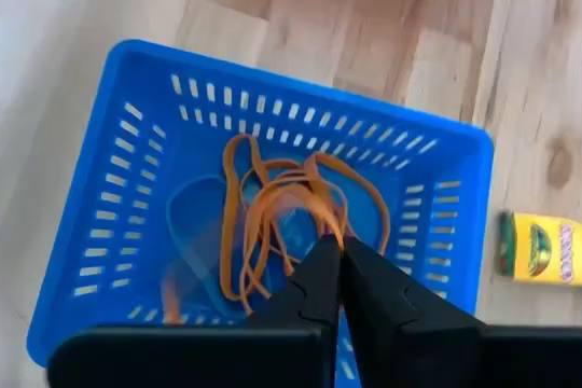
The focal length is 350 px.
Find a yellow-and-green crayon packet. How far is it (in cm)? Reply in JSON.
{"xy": [558, 251], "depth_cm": 19.7}
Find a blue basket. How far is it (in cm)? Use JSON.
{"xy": [180, 98], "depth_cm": 14.8}
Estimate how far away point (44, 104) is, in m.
0.168
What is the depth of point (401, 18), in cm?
20.9
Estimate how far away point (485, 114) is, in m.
0.213
